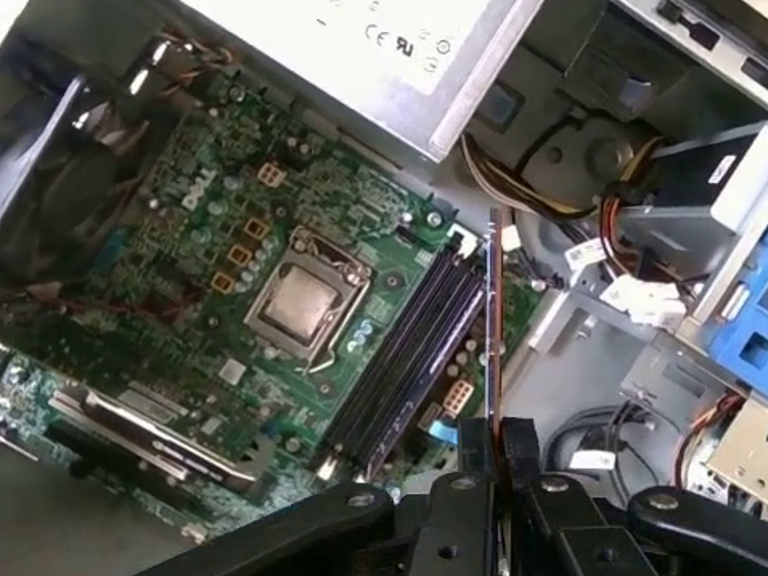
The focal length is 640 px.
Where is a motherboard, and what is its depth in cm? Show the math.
Position in the image: (269, 342)
Opposite edges: (140, 499), (351, 148)
Span in the image = √((351 - 140)² + (499 - 148)²) = 410 px
Real span ≈ 24.1 cm
Distance = focal length · real span / span in the image = 640 · 24.1 / 410 = 37.6 cm
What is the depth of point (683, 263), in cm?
34.1
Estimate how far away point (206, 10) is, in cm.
21.7
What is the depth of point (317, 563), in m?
0.10
